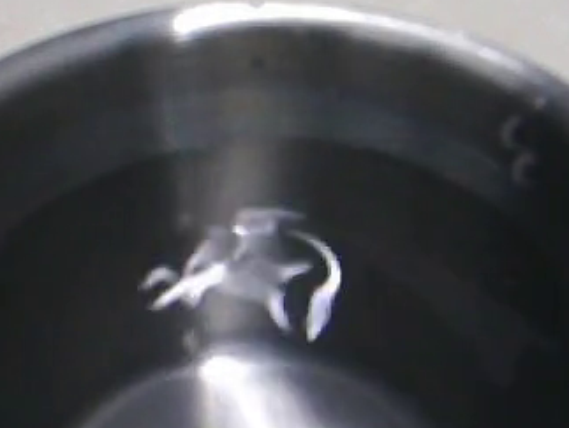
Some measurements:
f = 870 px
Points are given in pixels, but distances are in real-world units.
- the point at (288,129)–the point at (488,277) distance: 2.9 centimetres
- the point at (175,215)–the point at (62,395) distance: 2.8 centimetres
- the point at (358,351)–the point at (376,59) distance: 4.4 centimetres
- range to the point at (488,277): 10.3 centimetres
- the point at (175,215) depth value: 11.2 centimetres
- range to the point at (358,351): 12.3 centimetres
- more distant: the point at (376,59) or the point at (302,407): the point at (302,407)
